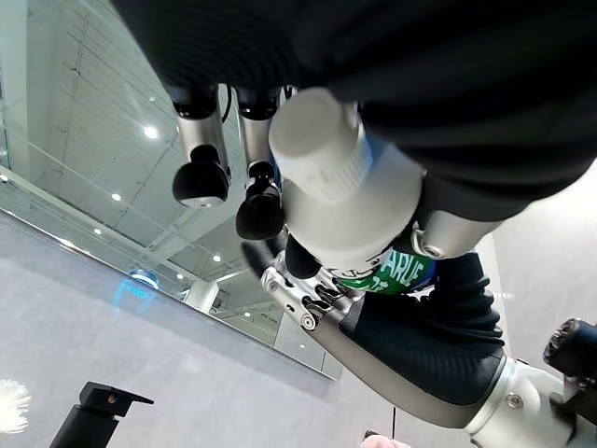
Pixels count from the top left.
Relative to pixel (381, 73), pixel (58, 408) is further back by 258 mm.
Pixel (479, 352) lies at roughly 138 mm from the camera.
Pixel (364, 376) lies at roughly 158 mm from the camera.
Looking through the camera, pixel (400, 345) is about 148 mm away.
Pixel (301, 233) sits 100 mm from the camera.
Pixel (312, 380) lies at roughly 549 mm from the camera.
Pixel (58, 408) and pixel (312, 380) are 377 mm apart.
